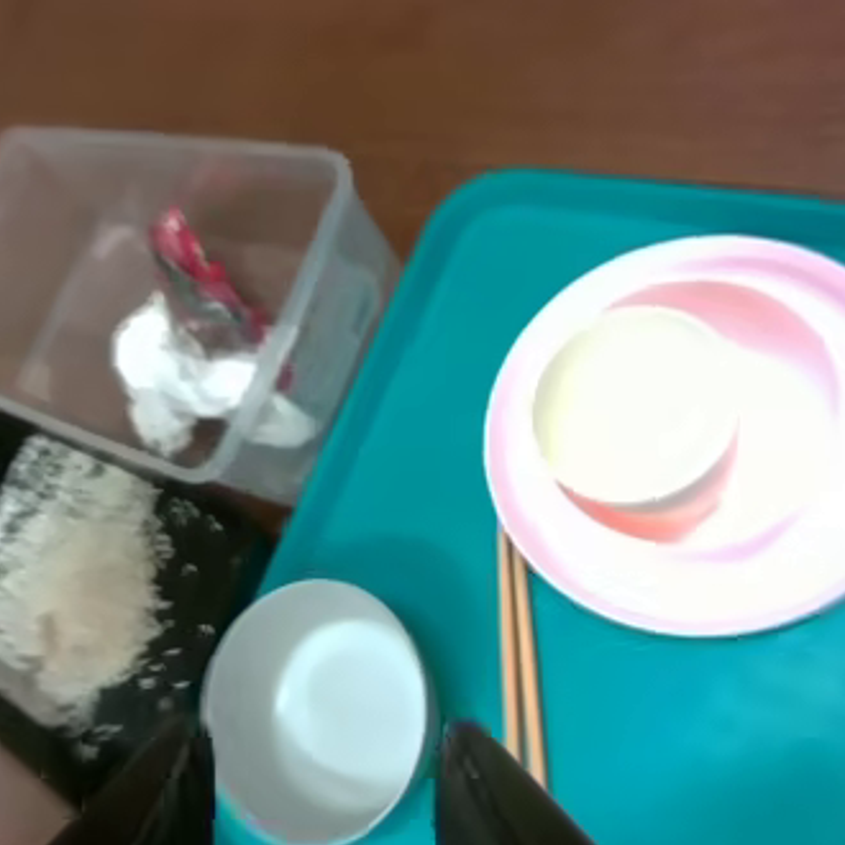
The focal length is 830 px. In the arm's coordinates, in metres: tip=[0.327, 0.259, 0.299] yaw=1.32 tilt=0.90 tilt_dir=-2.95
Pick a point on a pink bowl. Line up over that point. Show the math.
Pink bowl: at (779, 421)
Where the gripper would land: (661, 768)
Offset right in the picture ≈ 0.064 m
Offset up in the picture ≈ 0.125 m
Picture right, in the arm's axes = (cos(yaw), sin(yaw)) = (cos(1.32), sin(1.32)) = (0.248, 0.969)
Picture up, in the arm's axes = (-sin(yaw), cos(yaw)) = (-0.969, 0.248)
Move = offset right × picture right + offset up × picture up = 0.064 × (0.248, 0.969) + 0.125 × (-0.969, 0.248) = (-0.105, 0.093) m
New position = tip + move = (0.327, 0.259) + (-0.105, 0.093) = (0.222, 0.352) m
Distance to move = √((-0.105)² + 0.093²) = 0.140 m
Already lined up (within 0.02 m)? 0.140 ≥ 0.02, so no
